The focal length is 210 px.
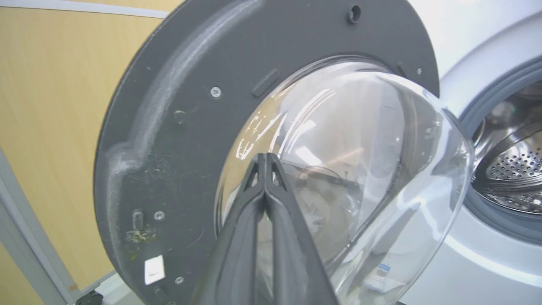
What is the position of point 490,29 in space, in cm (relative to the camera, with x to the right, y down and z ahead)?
(33.2, -17.9, 28.3)

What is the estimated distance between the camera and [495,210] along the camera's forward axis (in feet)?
1.21

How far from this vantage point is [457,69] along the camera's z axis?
331 mm

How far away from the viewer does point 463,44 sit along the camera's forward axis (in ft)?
1.00

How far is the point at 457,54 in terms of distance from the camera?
31.4cm

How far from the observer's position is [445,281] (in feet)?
1.44

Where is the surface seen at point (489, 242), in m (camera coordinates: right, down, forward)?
(0.439, 0.188, 0.380)

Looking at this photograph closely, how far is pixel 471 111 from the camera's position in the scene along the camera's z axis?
1.110 ft

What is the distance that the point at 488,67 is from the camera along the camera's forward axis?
30.8cm

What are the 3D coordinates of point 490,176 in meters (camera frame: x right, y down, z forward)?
(0.417, 0.053, 0.364)

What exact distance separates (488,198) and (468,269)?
0.16 meters

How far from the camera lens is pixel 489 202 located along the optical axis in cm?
37.1

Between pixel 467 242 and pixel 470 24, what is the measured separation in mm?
415

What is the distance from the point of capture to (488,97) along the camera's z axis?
319 mm

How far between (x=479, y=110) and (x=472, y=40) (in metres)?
0.12
